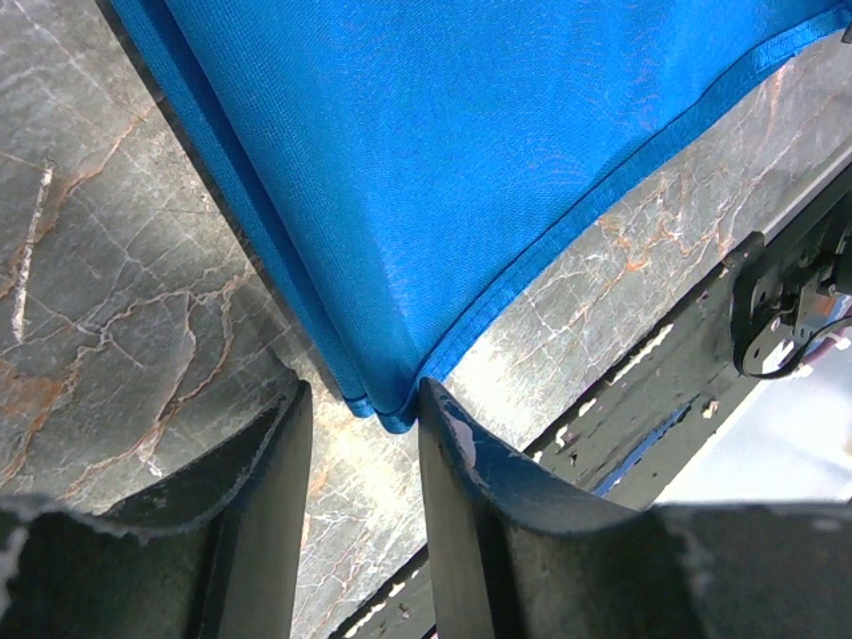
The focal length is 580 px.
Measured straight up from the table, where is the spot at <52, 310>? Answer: Approx. 0 mm.
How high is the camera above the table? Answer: Approx. 118 mm.
